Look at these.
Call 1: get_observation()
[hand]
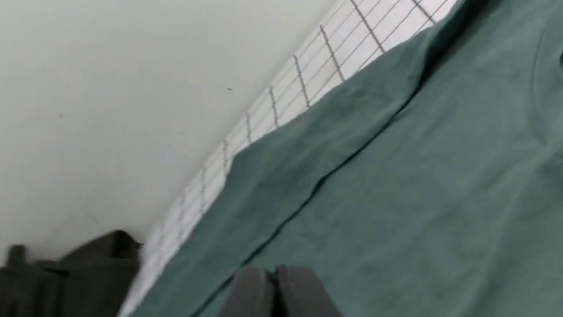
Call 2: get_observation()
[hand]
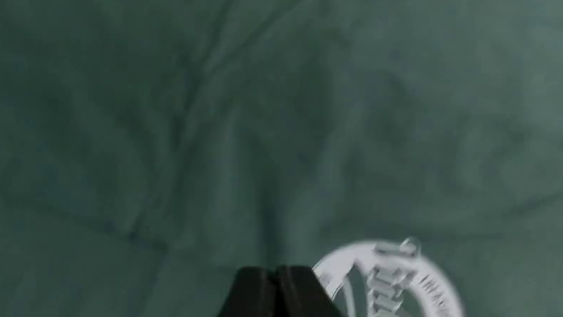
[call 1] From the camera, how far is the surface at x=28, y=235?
88.6 centimeters
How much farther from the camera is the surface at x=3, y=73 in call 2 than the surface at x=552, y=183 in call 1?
11.7 centimeters
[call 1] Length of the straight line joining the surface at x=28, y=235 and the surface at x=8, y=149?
13.7 centimeters
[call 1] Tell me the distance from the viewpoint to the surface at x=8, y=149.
81.8 centimeters
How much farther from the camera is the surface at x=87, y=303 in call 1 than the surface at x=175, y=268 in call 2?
46.1 centimeters
